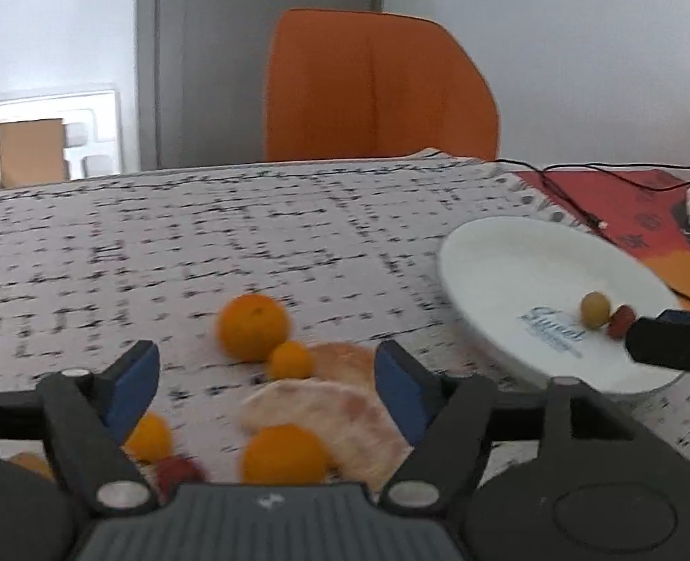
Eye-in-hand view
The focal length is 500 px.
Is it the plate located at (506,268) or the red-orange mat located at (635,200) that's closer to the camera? It's the plate.
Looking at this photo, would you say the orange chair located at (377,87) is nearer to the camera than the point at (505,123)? yes
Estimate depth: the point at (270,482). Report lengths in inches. Its depth is about 7.6 in.
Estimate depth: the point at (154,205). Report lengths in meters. About 0.419 m from the camera.
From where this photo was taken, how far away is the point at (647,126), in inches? Approximately 33.3 in.
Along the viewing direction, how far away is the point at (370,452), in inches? About 9.1 in.
